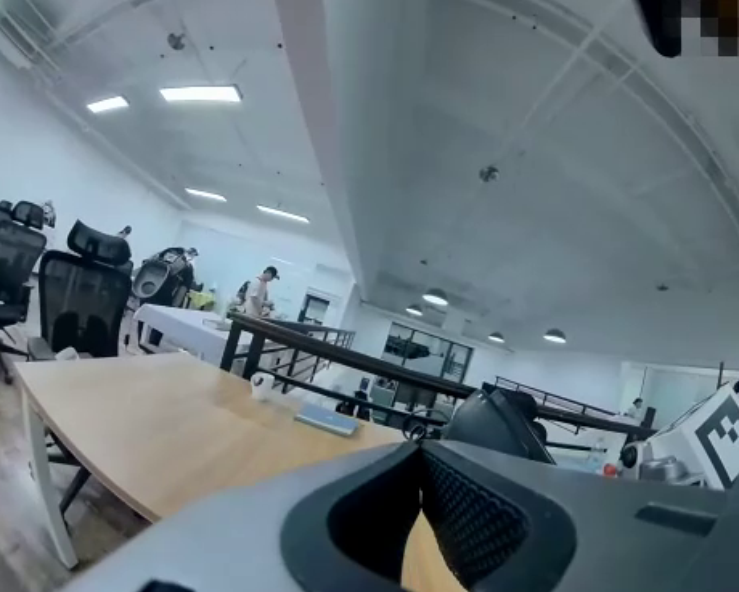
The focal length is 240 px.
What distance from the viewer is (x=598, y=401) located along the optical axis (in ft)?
11.838

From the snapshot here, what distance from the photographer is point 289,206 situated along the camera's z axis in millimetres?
5378

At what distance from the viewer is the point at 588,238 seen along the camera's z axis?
2.730 meters

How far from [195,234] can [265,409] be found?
6015 millimetres

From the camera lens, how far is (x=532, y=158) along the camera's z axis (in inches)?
89.51

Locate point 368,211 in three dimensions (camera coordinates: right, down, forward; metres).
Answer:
(-0.026, -1.079, 3.081)

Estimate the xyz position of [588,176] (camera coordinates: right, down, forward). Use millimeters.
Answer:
(2435, -1495, 2004)

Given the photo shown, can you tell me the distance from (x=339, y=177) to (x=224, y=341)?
1.524 meters

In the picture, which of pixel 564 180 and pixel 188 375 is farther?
pixel 564 180

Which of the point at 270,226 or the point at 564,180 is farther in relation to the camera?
the point at 270,226

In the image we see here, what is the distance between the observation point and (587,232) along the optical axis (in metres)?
2.669

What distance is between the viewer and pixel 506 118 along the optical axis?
200.0 cm

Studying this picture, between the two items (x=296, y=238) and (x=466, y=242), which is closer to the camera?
(x=466, y=242)

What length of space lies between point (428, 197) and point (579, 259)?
108.90 inches

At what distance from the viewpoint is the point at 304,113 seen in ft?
4.224

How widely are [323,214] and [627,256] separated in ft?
19.017

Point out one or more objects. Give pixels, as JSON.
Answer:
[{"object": "table", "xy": [167, 419]}]

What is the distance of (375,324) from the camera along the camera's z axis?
6.480 metres
